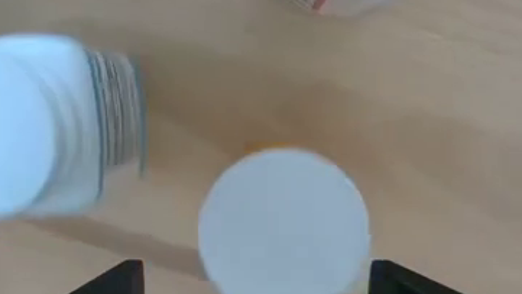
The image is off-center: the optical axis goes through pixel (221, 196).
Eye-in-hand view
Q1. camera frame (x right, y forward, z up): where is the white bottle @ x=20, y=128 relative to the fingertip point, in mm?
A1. (-55, -4, 34)

